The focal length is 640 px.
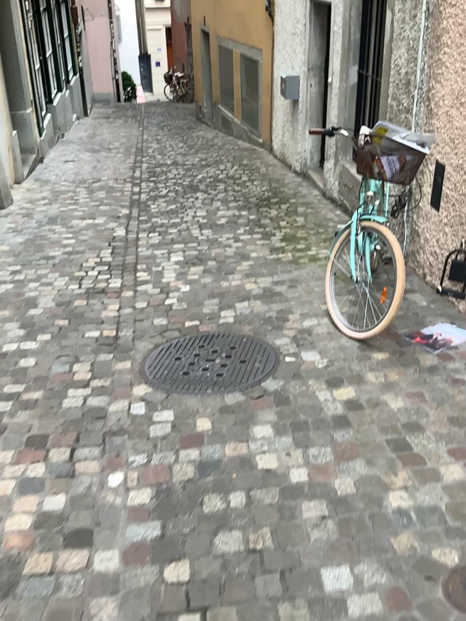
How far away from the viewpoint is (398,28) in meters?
4.24

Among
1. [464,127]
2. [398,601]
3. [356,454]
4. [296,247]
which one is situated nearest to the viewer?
[398,601]

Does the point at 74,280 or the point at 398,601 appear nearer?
the point at 398,601

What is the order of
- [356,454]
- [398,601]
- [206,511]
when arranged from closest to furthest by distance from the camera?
[398,601] → [206,511] → [356,454]

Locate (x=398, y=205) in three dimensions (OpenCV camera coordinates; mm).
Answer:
(1201, -761, 4602)

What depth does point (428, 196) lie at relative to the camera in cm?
399

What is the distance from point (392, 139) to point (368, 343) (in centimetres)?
107

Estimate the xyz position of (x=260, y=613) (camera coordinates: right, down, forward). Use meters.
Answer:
(0.08, 0.87, 1.88)

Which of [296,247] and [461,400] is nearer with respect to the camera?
[461,400]

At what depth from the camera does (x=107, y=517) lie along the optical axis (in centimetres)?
229

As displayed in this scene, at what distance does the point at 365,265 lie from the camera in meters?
4.26

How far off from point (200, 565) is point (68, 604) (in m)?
0.40

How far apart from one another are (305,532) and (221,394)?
988 millimetres

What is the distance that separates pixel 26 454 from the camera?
262 cm

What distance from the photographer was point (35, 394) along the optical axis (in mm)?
3070

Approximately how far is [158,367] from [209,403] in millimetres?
481

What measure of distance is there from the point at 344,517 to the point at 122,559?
0.75 meters

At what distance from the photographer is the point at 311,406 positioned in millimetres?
2870

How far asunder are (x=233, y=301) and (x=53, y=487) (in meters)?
1.90

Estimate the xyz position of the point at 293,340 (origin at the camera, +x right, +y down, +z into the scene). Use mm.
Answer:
(331, 163, 3514)

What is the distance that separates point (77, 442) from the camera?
2.70m

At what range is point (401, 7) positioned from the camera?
4187 mm

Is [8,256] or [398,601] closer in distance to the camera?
[398,601]
